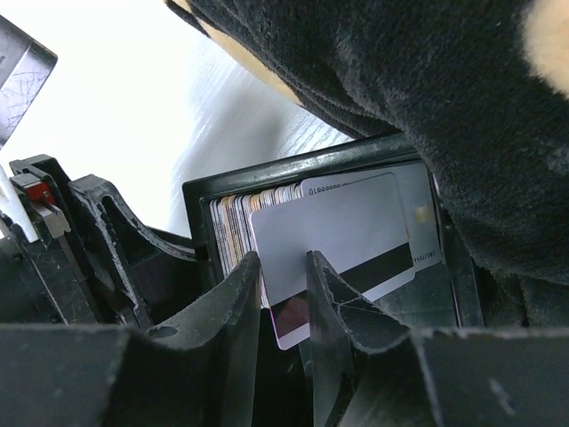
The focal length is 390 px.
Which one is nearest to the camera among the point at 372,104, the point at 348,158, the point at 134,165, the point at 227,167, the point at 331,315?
the point at 331,315

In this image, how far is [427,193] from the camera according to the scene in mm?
170

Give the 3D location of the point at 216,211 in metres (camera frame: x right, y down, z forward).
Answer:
(-0.031, -0.001, 0.176)

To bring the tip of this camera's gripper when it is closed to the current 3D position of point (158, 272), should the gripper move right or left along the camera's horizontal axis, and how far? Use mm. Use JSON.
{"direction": "left", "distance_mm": 54}

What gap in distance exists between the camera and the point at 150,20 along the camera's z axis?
26.8 centimetres

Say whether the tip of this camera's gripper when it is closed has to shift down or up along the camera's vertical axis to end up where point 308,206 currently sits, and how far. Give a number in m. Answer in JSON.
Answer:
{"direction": "up", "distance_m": 0.020}

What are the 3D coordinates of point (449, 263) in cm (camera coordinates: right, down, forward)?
(7.2, 2.2, 16.6)

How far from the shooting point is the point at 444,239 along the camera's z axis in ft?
0.542

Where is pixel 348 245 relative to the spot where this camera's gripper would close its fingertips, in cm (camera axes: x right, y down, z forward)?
(2.6, -0.5, 0.6)

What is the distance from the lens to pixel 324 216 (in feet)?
0.493

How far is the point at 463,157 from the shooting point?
0.317ft

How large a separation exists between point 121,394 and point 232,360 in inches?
1.43

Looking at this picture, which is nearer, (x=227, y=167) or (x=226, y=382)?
(x=226, y=382)

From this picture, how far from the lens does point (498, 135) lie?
8.8 cm

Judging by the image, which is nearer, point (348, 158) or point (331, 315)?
point (331, 315)

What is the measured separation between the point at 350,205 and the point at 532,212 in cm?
6.8

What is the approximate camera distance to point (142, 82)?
276 mm

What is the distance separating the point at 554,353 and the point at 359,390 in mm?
27

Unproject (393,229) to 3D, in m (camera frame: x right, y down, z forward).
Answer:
(0.047, 0.007, 0.165)

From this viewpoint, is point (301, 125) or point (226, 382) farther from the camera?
point (301, 125)

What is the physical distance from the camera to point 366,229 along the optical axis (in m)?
0.159

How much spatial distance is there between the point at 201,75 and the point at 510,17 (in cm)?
22.3

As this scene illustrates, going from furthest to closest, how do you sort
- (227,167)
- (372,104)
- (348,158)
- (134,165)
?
(134,165) > (227,167) > (348,158) > (372,104)

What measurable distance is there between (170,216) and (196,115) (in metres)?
0.075

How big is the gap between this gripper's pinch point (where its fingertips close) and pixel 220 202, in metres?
0.045

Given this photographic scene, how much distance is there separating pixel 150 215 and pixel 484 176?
0.241 meters

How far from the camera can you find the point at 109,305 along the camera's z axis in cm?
16.0
